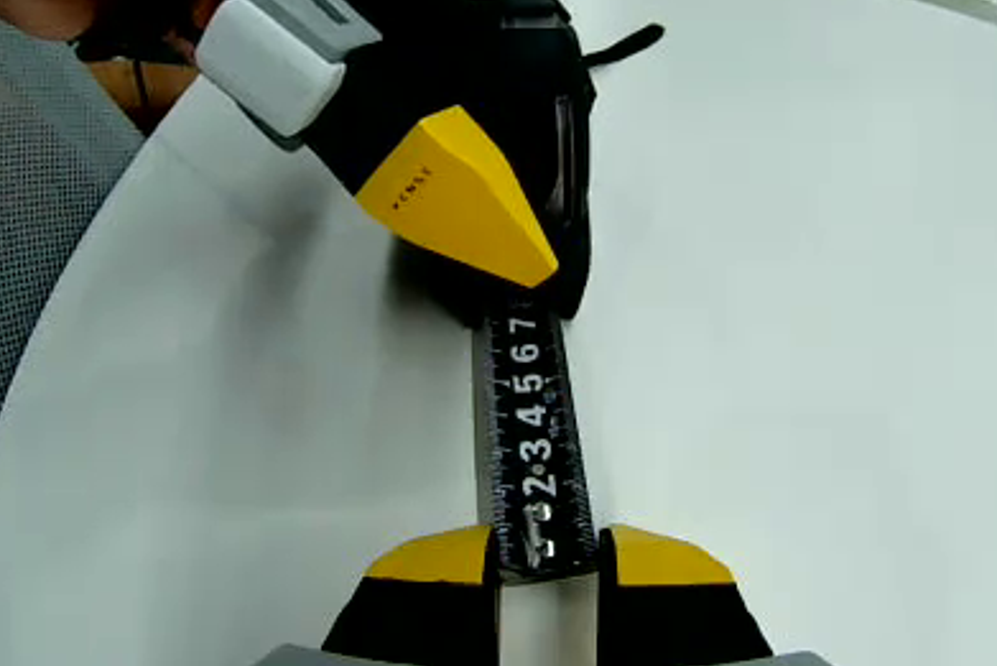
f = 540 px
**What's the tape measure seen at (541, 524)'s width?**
That'd be about 2.2 cm.

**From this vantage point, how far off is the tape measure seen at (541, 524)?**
Roughly 11.0 cm from the viewpoint.

